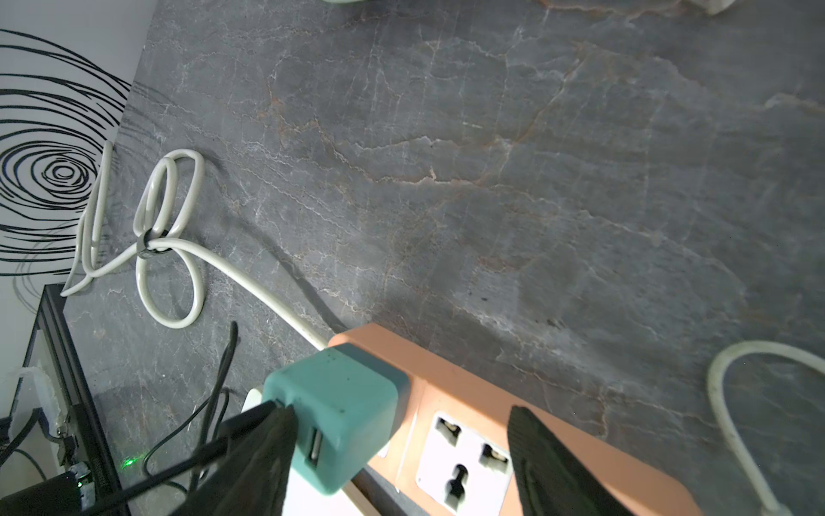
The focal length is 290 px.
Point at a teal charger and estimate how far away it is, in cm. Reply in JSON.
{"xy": [348, 393], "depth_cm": 9.9}
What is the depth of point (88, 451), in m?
0.334
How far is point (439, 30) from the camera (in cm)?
16.2
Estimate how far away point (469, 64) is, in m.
0.154
